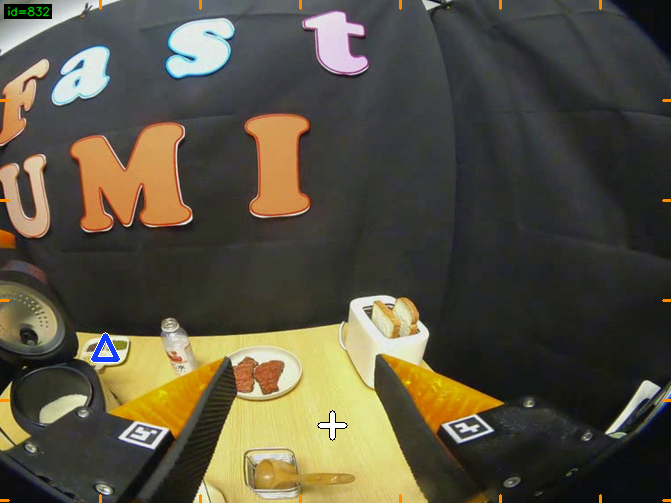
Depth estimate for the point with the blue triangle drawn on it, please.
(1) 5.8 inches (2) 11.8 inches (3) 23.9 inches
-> 3
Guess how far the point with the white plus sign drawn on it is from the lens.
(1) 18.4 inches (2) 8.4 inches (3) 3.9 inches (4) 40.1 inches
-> 1
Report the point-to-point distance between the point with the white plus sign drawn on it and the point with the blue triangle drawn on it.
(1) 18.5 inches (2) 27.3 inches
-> 2
